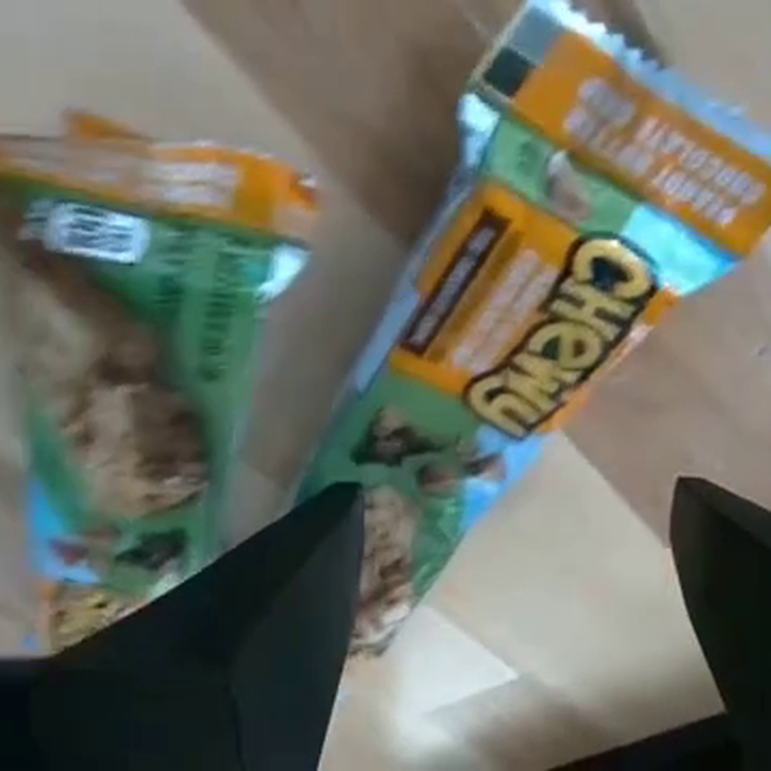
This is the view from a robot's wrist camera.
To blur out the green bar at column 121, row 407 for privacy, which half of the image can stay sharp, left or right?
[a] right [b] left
[a] right

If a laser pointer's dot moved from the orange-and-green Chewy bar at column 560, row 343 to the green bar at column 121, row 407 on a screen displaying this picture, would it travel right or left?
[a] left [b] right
[a] left

